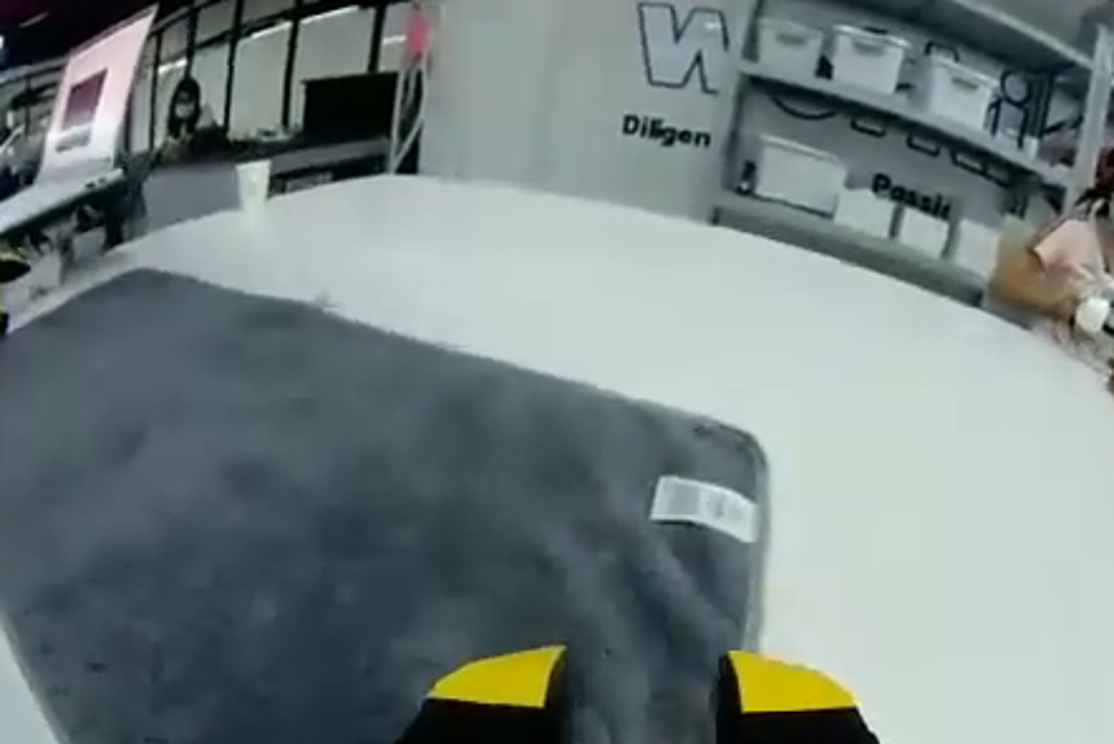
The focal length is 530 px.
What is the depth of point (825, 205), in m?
2.078
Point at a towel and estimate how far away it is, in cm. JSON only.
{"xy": [296, 515], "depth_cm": 20.7}
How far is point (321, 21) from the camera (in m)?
2.935
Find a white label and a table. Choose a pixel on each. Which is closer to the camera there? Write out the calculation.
White label: at (704, 508), depth ~ 25.8 cm
Table: at (1027, 465), depth ~ 37.0 cm
Depths: 25.8 < 37.0
Closer: white label
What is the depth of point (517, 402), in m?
0.317
